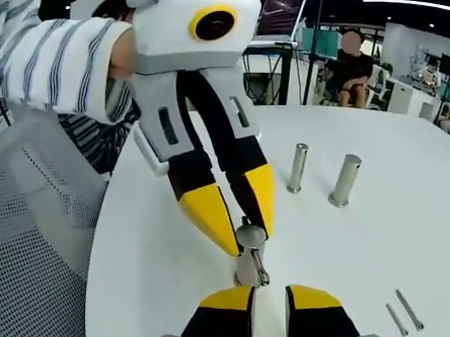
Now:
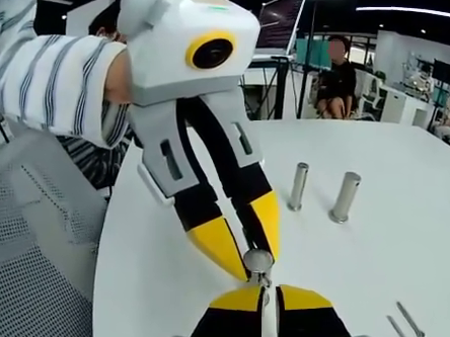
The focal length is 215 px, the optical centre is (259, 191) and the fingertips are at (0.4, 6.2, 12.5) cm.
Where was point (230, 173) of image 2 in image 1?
[226, 144]
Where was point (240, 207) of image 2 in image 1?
[235, 179]
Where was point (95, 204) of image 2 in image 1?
[96, 187]
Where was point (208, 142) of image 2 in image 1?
[205, 115]
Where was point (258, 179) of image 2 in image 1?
[254, 151]
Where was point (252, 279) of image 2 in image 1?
[244, 254]
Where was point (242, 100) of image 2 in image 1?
[242, 77]
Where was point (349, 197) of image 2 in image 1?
[349, 181]
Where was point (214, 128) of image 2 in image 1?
[212, 100]
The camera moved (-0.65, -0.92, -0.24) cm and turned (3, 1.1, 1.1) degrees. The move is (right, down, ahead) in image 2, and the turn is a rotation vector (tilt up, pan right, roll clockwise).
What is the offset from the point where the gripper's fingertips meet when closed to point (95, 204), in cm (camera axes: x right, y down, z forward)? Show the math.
Match in image 1: (96, 187)
Lens distortion: too large to triangulate
Depth ≈ 23.5 cm
Right of the camera ≈ -22.8 cm
Down from the camera ≈ 1.9 cm
Offset = (right, down, depth) - fingertips = (-22.8, 1.9, 23.5) - (0.4, 6.2, 12.5) = (-23.2, -4.3, 11.0) cm
If I closed now, would that point be between the fingertips? no
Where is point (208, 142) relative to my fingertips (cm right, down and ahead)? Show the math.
Match in image 1: (205, 115)
Lens distortion: too large to triangulate
Depth ≈ 15.1 cm
Right of the camera ≈ -3.7 cm
Down from the camera ≈ -3.6 cm
Offset = (right, down, depth) - fingertips = (-3.7, -3.6, 15.1) - (0.4, 6.2, 12.5) = (-4.1, -9.8, 2.6) cm
If I closed now, would that point be between the fingertips? no
